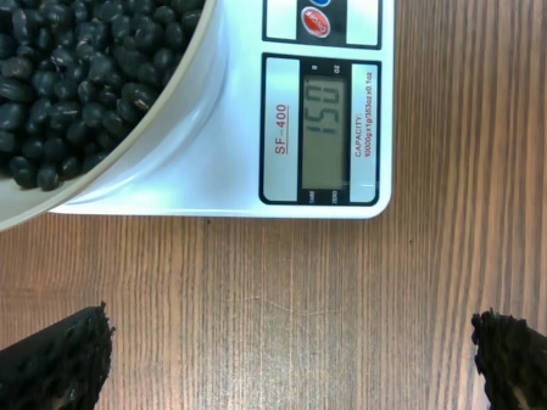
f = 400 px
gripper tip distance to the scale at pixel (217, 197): 9 centimetres.
